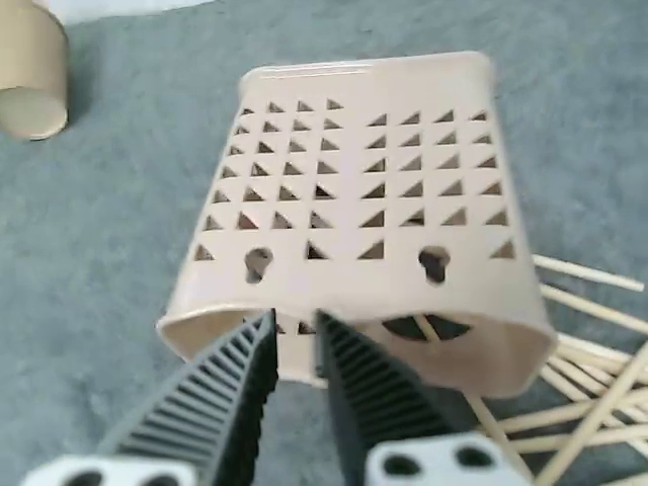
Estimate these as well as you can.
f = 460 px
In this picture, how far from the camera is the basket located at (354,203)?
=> Looks like 188 millimetres.
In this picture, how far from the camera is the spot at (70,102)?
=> Looks like 354 millimetres.
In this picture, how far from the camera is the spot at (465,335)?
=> Looks like 218 millimetres.
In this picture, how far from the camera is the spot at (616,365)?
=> Looks like 201 millimetres.
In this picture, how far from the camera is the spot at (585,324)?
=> Looks like 215 millimetres.
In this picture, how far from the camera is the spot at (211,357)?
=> Looks like 104 millimetres.
